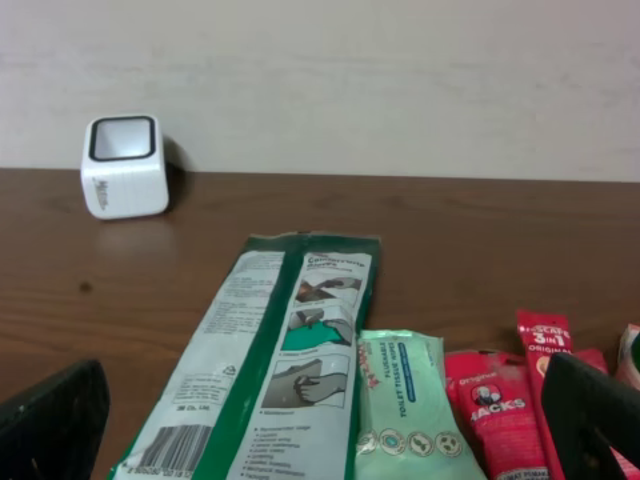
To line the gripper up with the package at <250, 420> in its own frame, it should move 41 mm to the left and 129 mm down.
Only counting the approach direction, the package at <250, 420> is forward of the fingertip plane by 112 mm.
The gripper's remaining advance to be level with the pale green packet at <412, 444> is 92 mm.
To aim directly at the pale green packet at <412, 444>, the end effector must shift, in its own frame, down.
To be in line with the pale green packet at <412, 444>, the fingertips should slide 50 mm to the right.
